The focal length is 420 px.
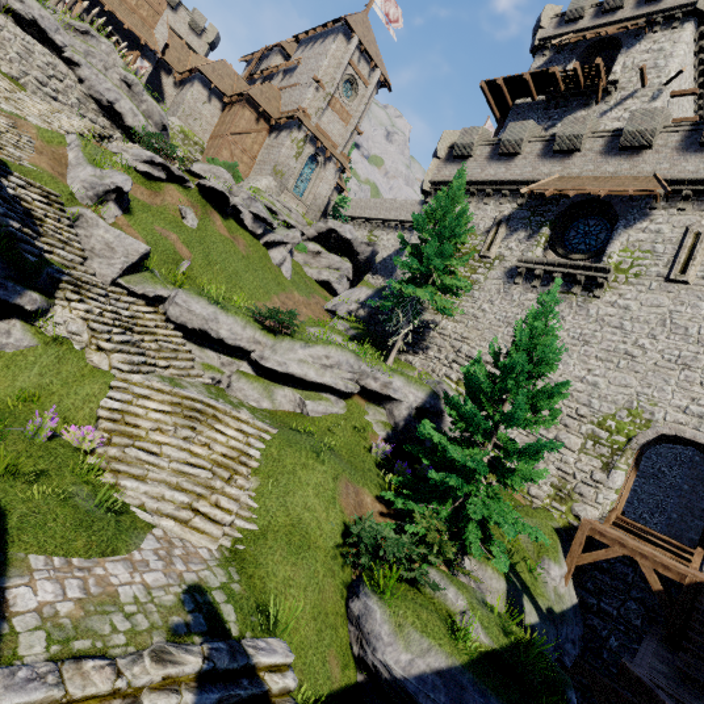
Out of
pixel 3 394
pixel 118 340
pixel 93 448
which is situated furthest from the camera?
pixel 118 340

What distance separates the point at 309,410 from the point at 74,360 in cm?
684

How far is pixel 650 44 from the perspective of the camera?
87.8 ft

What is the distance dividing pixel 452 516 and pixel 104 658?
7.99 meters

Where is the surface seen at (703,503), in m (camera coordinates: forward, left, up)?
(20.12, -16.59, -7.17)

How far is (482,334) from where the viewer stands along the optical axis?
2119 centimetres

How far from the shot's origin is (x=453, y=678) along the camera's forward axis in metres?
7.35

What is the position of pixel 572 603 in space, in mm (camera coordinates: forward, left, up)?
(13637, -7045, -8064)

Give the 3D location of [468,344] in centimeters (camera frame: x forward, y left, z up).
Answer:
(2120, -583, 37)

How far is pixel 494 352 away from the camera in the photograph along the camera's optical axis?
1204cm

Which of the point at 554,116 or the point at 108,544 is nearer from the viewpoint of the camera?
the point at 108,544

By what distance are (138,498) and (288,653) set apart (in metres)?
4.24

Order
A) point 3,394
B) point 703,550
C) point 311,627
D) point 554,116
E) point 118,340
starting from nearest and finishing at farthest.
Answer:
point 311,627 < point 3,394 < point 118,340 < point 703,550 < point 554,116

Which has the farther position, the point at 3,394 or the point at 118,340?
the point at 118,340

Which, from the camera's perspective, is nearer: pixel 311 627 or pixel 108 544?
pixel 108 544

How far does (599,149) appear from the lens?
2025 cm

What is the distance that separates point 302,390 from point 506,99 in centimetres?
2967

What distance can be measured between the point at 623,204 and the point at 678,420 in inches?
390

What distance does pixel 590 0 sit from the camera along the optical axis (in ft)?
97.5

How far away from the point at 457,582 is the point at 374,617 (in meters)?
2.49

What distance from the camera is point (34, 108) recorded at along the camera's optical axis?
17.6 meters

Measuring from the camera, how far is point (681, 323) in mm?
16356

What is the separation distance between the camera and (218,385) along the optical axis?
47.1ft
